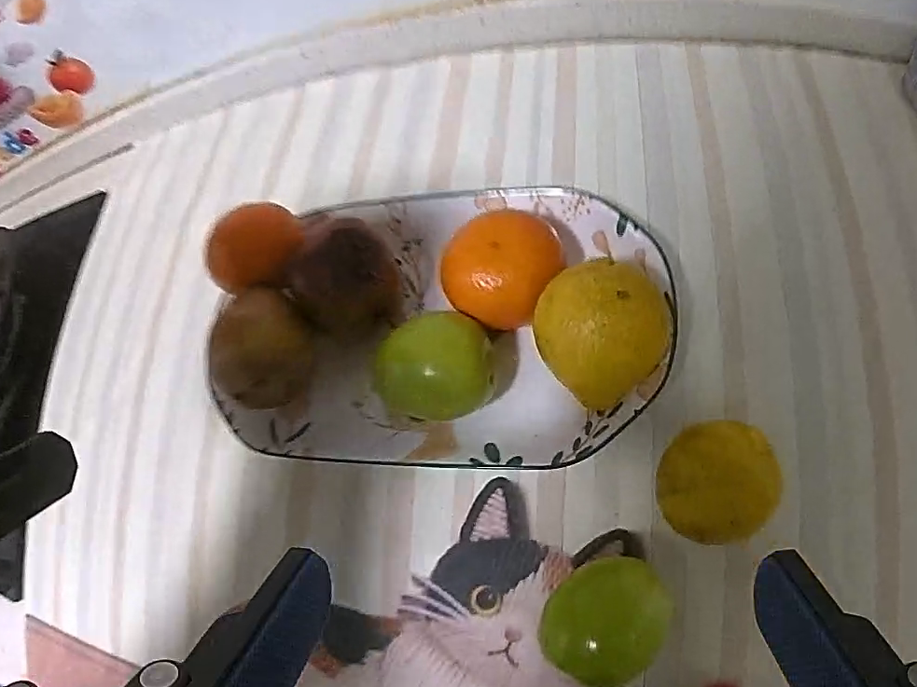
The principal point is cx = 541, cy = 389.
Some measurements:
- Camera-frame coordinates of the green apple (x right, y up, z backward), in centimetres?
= (2.6, -9.3, -22.7)
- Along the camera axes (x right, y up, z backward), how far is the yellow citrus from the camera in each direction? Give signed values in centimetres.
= (2.6, 2.9, -24.1)
